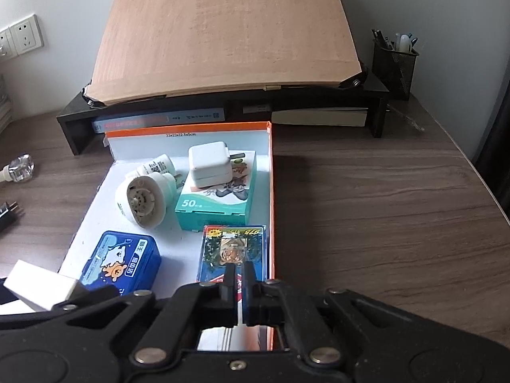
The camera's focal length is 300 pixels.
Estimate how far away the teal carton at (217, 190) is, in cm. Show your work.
Real size ≈ 7.1 cm
Edge pixels: (182, 190), (253, 191)
Size in the image = √((253 - 182)² + (191 - 190)²) = 71 px
Distance = focal length × real size / size in the image = 300 × 7.1 / 71 = 30.0 cm
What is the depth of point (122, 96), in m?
0.356
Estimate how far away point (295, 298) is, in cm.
8.5
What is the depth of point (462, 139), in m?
0.617
